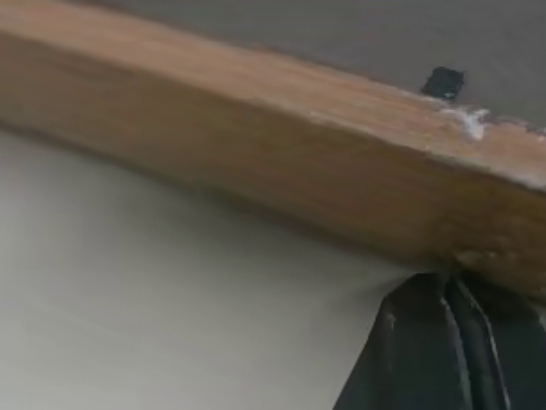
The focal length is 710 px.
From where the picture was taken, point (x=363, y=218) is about 9 centimetres away.
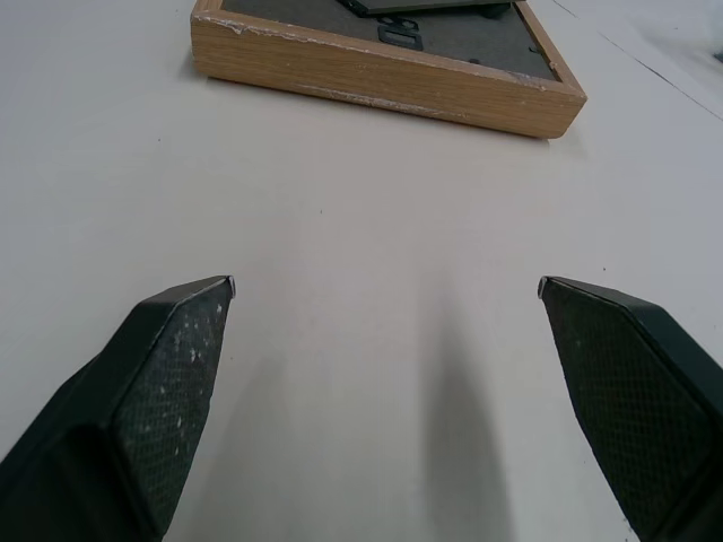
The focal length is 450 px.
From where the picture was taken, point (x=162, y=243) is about 13 centimetres away.
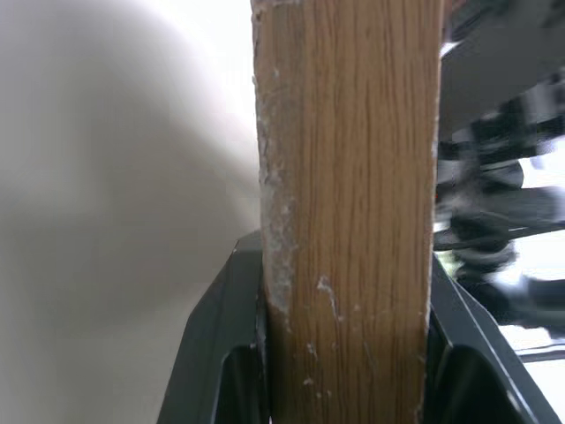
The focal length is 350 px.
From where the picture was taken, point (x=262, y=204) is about 6 centimetres away.
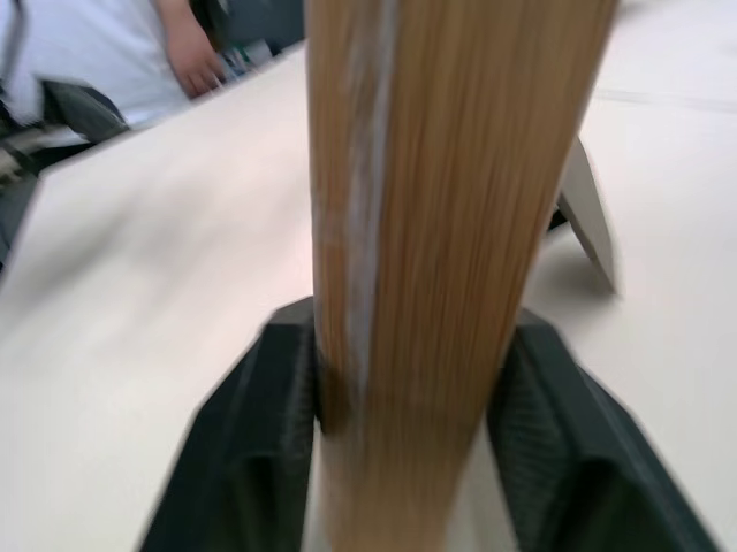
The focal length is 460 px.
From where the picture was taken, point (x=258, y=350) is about 7 centimetres away.
